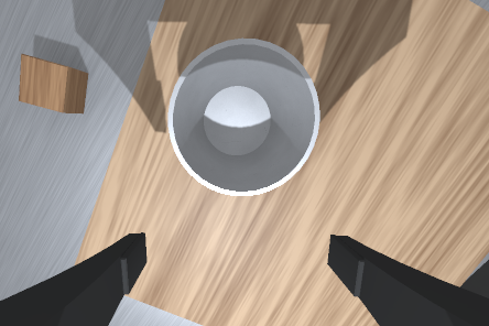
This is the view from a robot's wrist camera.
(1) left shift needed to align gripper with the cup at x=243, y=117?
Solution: nope
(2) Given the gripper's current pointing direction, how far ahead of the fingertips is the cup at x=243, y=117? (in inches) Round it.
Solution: 4 in
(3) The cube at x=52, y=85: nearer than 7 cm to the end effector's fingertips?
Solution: nope
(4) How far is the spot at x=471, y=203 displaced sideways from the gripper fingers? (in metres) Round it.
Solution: right: 0.23 m
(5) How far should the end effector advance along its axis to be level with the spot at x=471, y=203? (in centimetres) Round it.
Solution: 12 cm
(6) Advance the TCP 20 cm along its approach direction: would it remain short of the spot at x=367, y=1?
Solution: nope
